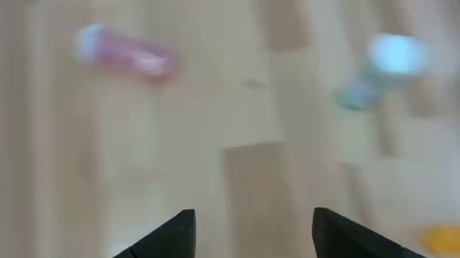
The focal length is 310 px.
Which side of the white cap at (x=399, y=52), right or left, should a spoon go if it must sit between the white cap at (x=399, y=52) and the pink bottle at (x=106, y=49) in the picture?
left
Which edge should a side-to-side scan start from, right or left, if the white cap at (x=399, y=52) is meant to come after the pink bottle at (x=106, y=49)?
left
